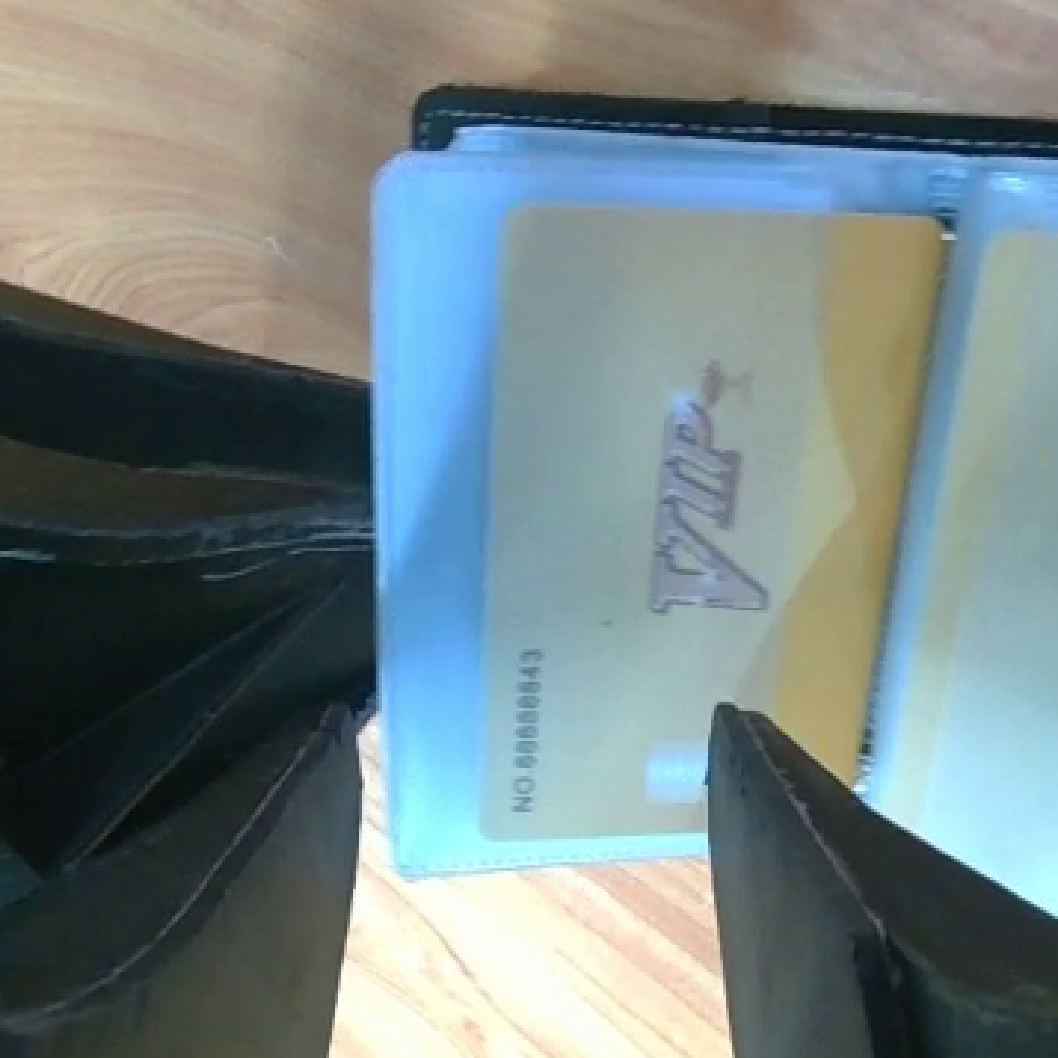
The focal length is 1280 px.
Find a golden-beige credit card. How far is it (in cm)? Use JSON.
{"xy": [712, 333], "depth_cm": 15.0}
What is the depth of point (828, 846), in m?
0.098
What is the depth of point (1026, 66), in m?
0.146
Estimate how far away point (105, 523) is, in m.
0.122
